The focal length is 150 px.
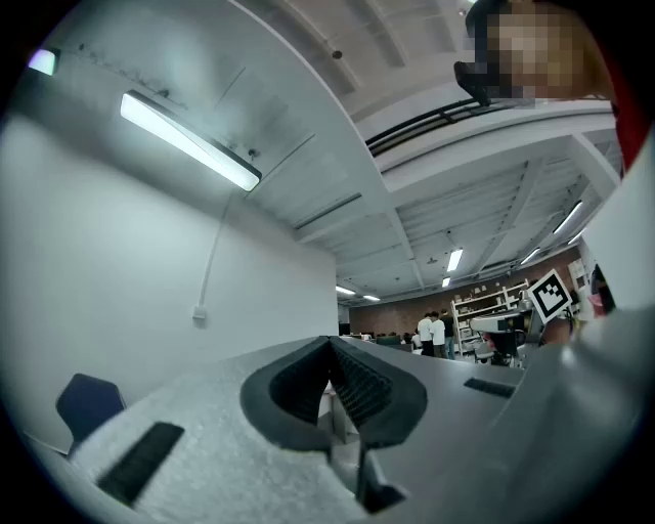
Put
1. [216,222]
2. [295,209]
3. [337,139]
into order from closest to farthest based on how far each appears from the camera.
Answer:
[337,139] < [216,222] < [295,209]

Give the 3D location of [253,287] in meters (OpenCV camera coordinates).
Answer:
(-0.745, 0.260, 1.432)

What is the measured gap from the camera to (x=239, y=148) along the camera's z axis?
106.5 cm

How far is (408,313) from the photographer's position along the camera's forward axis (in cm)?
542.4

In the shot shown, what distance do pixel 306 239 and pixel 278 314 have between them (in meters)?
1.04

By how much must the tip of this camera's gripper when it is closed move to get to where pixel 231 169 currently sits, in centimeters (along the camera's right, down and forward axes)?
(-67.8, -69.0, 76.6)

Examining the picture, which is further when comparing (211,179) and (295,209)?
(295,209)

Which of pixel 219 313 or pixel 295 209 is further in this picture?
pixel 295 209

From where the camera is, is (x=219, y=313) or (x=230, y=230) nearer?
(x=219, y=313)

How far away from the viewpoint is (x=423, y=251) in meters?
2.98

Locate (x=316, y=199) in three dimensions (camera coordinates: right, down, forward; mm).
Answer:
(-135, -716, 1704)

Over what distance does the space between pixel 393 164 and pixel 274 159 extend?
1.16 m

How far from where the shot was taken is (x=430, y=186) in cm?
122.6

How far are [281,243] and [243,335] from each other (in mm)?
1176

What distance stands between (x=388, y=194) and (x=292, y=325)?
174.3 cm

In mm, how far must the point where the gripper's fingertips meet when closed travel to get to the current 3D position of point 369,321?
6688

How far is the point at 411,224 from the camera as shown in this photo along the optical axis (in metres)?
2.20

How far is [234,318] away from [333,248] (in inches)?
79.60

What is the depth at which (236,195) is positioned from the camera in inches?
59.49

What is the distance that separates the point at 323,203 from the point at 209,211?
1.23 m

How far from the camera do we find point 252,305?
136.7cm

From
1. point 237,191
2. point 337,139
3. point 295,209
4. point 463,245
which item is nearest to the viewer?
point 337,139

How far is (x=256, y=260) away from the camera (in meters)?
1.55

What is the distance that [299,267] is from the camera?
209.5cm

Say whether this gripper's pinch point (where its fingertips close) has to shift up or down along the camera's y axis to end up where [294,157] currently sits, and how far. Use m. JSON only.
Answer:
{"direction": "up", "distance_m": 0.987}

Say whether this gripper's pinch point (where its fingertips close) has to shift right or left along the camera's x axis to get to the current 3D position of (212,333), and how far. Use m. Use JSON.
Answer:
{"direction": "left", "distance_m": 0.924}

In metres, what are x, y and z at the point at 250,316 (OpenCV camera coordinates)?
(-0.732, 0.524, 1.309)
